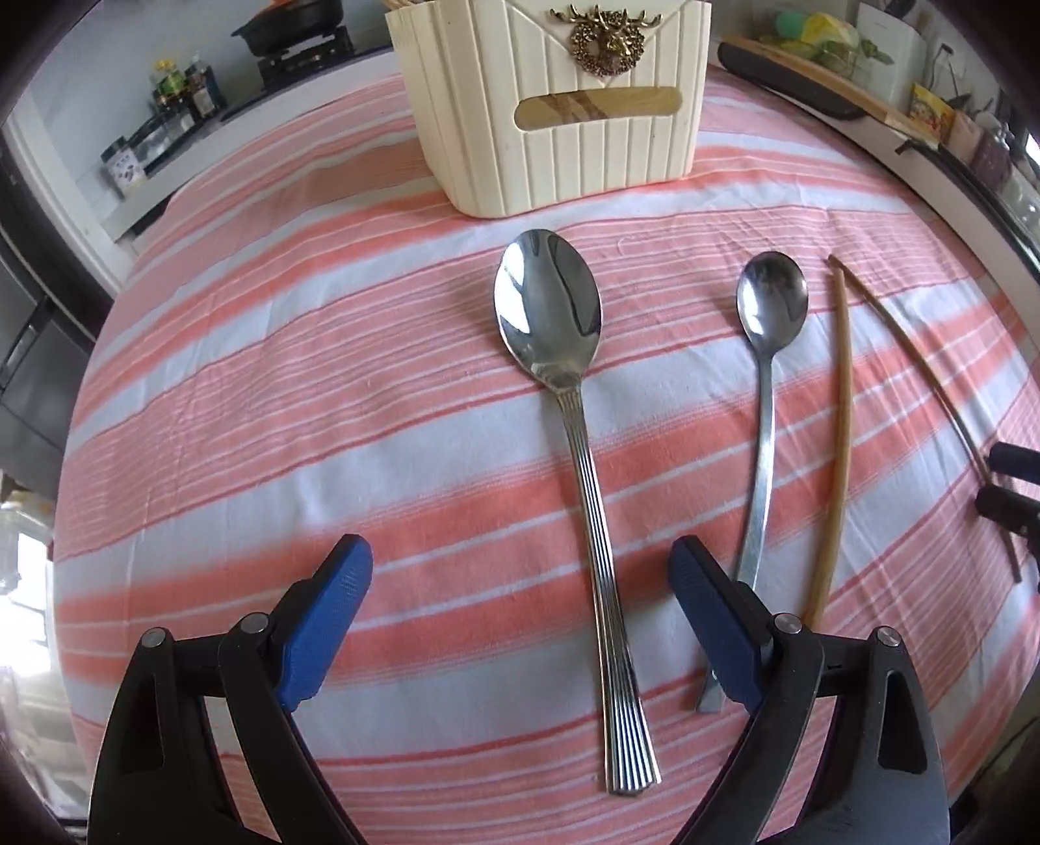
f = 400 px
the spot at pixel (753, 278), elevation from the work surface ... 0.6 inches.
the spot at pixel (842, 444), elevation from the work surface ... 0.0 inches.
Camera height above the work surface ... 4.8 inches.
